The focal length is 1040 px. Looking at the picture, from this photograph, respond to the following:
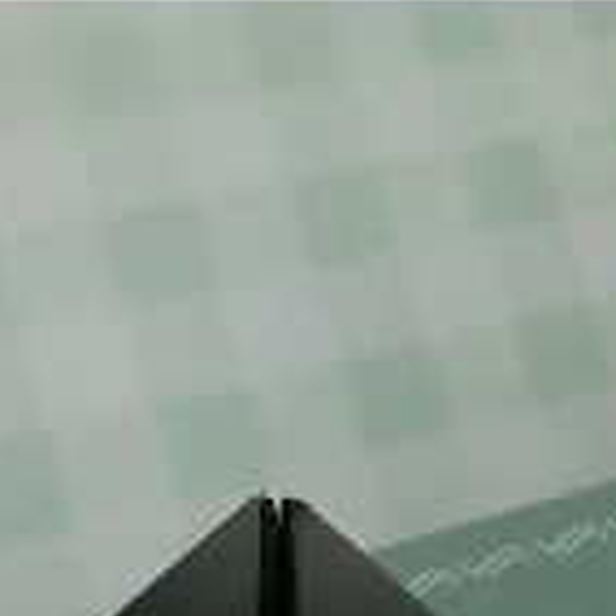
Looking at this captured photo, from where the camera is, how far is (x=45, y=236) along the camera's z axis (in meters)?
0.408

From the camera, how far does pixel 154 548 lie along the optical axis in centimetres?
39.1

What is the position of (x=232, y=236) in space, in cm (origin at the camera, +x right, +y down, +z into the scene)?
(-3.1, -2.9, 42.9)

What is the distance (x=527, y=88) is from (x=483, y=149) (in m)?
0.040

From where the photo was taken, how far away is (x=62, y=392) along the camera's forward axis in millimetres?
395

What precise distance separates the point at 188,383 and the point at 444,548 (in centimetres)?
12.5

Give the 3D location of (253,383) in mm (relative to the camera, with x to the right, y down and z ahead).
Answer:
(-22, 30, 416)

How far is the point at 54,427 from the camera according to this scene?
391mm

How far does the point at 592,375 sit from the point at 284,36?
0.199 metres

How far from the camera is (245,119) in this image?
1.455 feet

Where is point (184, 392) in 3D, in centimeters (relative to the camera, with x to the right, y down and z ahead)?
(-4.8, 3.3, 40.8)

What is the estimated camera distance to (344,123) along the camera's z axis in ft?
1.499

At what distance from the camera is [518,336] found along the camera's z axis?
1.490 feet

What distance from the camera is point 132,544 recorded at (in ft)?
1.276

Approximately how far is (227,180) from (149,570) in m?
0.161

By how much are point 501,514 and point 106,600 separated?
0.166m

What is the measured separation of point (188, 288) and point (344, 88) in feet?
0.382

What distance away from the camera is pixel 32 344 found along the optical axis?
39.6 centimetres
